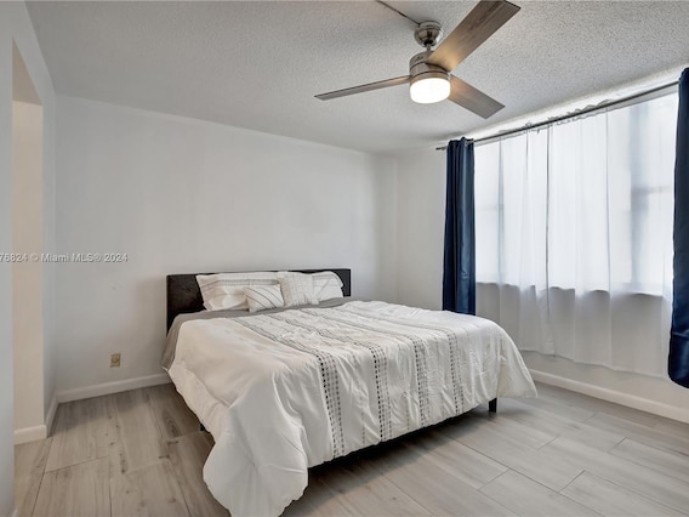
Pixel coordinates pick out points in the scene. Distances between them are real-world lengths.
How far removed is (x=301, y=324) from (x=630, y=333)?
247 cm

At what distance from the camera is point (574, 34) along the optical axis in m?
1.93

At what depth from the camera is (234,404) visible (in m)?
1.57

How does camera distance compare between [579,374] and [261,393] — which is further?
[579,374]

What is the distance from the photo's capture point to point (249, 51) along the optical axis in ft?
7.15

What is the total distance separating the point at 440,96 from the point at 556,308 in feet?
7.19

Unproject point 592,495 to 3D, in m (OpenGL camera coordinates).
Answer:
(1.20, -1.14, -1.69)

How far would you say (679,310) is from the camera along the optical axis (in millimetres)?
2227

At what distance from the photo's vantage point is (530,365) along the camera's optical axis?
3.31m

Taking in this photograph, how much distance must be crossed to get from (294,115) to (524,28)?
1.95 meters

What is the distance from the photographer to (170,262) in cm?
329

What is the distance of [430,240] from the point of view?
168 inches

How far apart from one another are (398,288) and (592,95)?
113 inches

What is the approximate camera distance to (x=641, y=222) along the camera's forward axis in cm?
254

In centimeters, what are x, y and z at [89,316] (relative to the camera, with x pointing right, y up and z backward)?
(-204, -46, -299)

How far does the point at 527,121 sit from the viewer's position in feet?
10.7

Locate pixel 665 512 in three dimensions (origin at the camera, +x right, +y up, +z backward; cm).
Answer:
(145, -115, -157)

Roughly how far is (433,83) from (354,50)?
2.03 ft

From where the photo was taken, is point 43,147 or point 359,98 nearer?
point 43,147

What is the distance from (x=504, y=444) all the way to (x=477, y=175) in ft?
8.36

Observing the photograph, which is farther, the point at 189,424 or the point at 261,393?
the point at 189,424

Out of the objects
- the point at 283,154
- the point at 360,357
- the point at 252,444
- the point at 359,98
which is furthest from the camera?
the point at 283,154

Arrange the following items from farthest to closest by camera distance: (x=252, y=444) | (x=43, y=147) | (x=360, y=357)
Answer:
(x=43, y=147) → (x=360, y=357) → (x=252, y=444)
